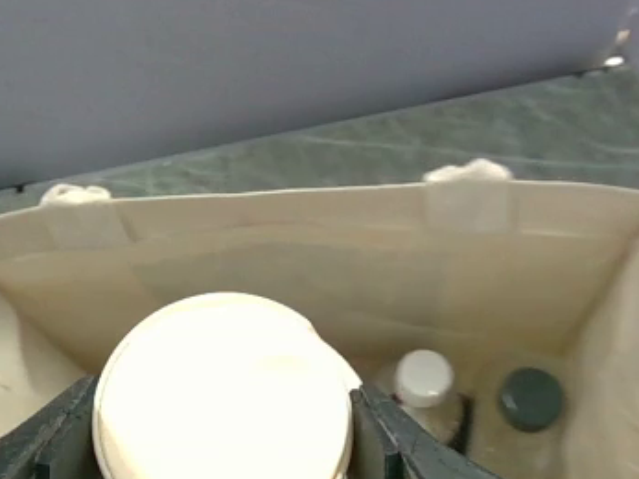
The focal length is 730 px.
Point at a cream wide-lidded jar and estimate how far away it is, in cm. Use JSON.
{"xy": [221, 404], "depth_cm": 12.7}
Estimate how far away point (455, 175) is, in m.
0.31
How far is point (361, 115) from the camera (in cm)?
78.8
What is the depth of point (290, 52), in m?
0.69
